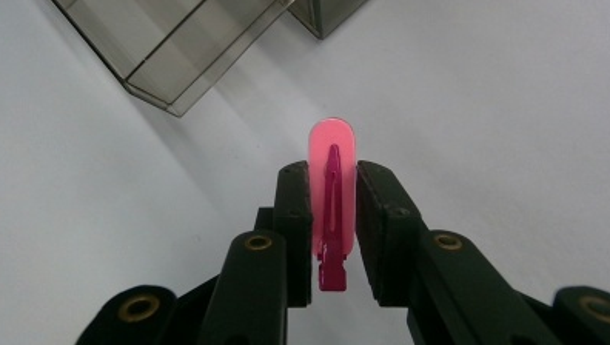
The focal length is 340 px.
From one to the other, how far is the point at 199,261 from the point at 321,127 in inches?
3.99

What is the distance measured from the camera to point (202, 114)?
0.167 m

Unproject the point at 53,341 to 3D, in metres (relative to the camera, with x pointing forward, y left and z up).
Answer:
(0.157, 0.119, -0.080)

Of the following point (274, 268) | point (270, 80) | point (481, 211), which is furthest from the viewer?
point (270, 80)

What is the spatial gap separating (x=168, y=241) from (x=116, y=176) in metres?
0.044

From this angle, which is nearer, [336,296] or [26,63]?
[336,296]

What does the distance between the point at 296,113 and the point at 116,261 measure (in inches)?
4.40

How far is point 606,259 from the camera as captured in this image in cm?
13.6

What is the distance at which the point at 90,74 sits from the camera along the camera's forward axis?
0.179m

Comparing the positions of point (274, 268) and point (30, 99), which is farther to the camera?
point (30, 99)

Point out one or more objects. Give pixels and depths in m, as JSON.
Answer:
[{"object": "small pink clip", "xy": [333, 196], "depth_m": 0.088}]

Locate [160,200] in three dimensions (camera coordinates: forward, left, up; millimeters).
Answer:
(162, 70, -14)

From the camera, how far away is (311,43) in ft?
0.544

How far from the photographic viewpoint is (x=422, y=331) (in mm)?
67

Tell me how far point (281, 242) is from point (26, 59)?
0.204 metres

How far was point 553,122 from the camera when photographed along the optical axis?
0.147 m

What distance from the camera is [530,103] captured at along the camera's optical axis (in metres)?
0.149

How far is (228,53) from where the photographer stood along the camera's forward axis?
0.437 ft
